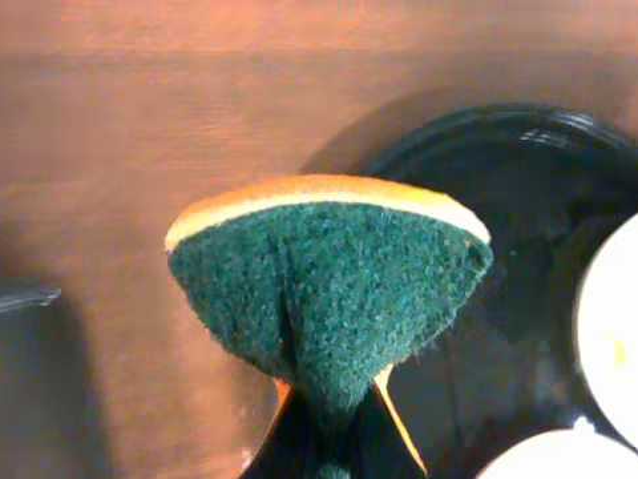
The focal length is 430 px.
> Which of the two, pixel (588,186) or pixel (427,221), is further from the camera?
pixel (588,186)
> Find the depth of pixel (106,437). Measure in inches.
roughly 9.4 inches
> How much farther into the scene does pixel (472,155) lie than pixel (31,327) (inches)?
roughly 2.2 inches
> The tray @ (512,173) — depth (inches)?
roughly 11.8 inches
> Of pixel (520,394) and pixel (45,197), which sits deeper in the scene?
pixel (520,394)
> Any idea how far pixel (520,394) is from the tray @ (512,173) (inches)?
roughly 6.0 inches
